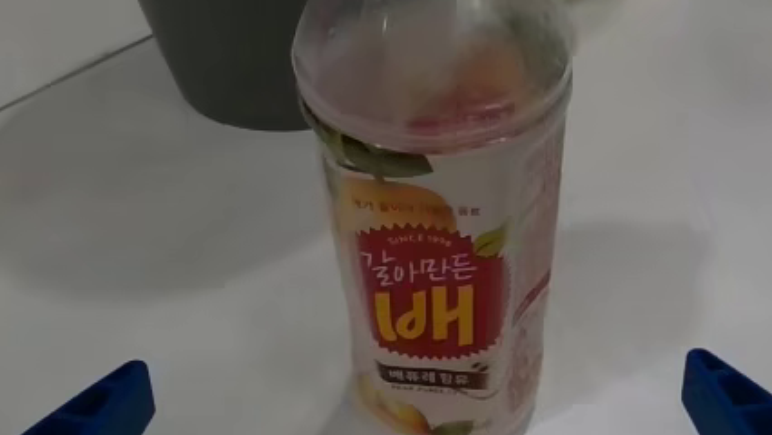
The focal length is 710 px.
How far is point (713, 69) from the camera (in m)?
0.412
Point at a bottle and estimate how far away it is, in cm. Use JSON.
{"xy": [435, 77], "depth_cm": 14.9}
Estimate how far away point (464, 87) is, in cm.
15.1
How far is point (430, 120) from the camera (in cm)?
15.3
